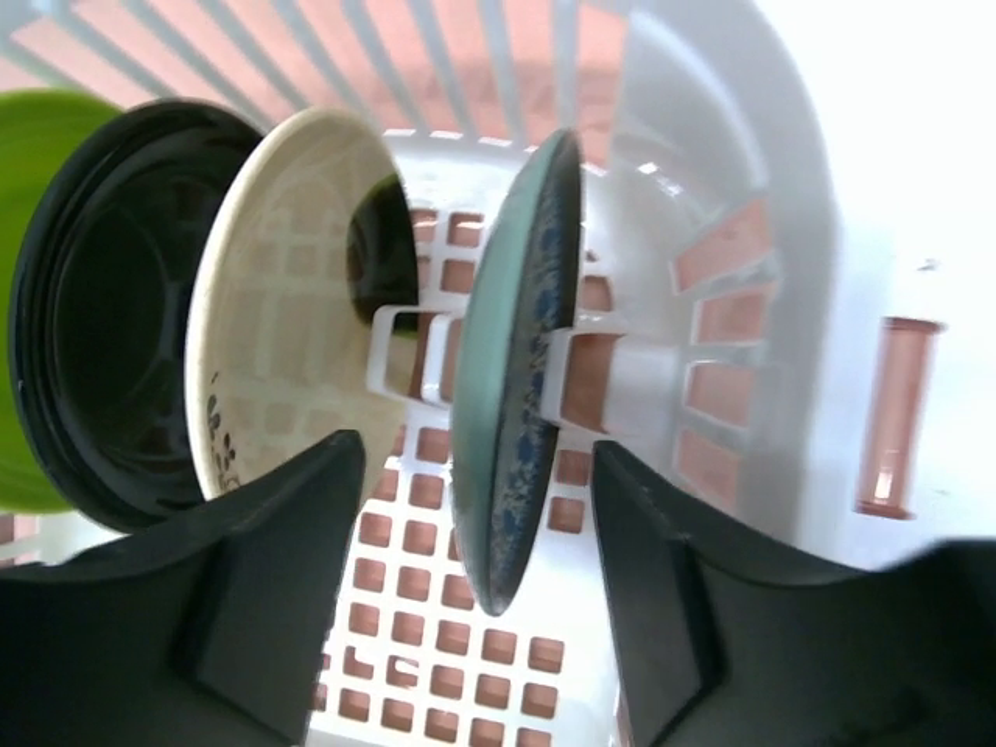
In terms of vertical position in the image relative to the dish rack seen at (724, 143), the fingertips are further down.
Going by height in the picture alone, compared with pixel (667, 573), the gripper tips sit higher.
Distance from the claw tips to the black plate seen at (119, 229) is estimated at 12.4 centimetres.
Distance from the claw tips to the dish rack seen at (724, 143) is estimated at 10.1 centimetres.
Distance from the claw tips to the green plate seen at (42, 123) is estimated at 17.9 centimetres.
